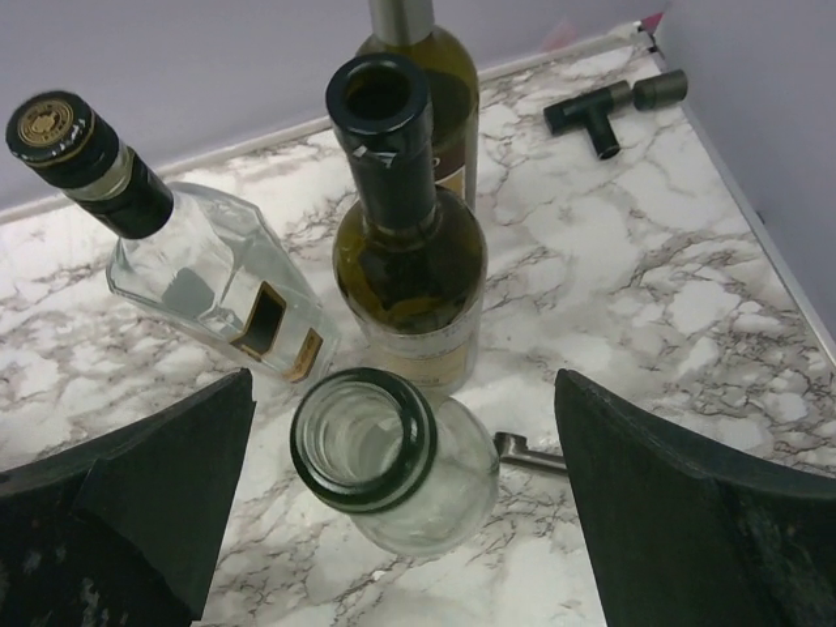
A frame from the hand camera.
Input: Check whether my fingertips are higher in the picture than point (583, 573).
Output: Yes.
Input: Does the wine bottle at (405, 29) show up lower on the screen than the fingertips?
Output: No.
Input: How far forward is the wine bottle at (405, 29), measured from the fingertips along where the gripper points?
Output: 16.7 centimeters ahead.
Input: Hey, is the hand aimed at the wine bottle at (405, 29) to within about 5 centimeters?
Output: yes
